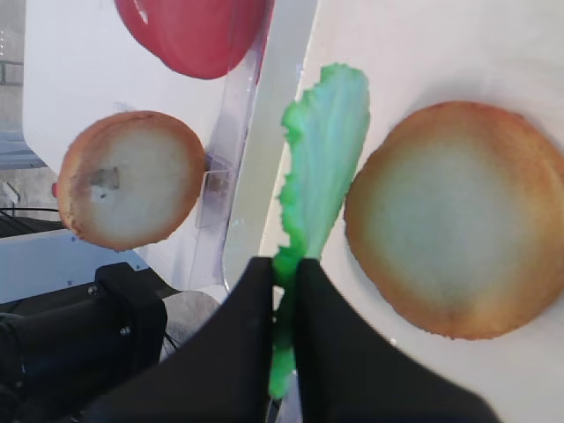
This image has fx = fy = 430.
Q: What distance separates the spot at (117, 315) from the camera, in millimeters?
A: Maybe 399 mm.
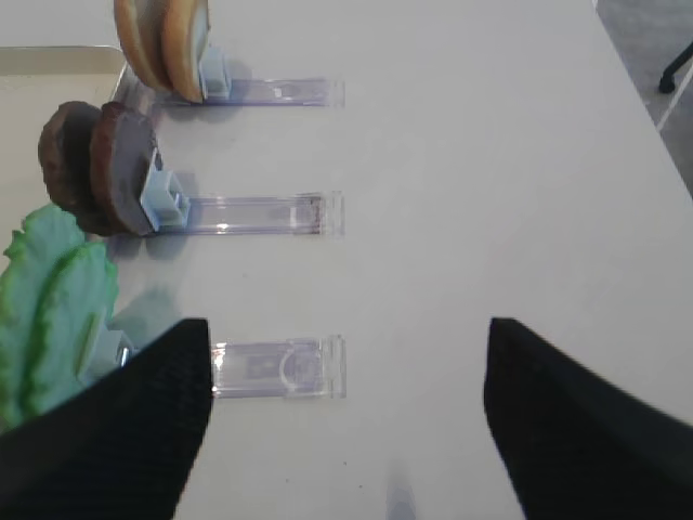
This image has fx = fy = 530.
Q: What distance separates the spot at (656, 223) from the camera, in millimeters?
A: Maybe 399 mm.
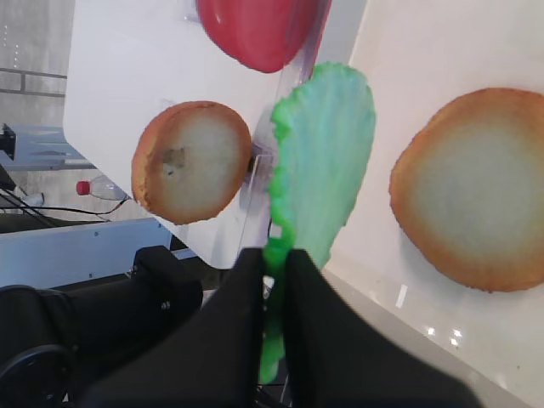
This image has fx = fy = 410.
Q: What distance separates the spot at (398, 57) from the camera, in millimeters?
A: Maybe 254 mm.
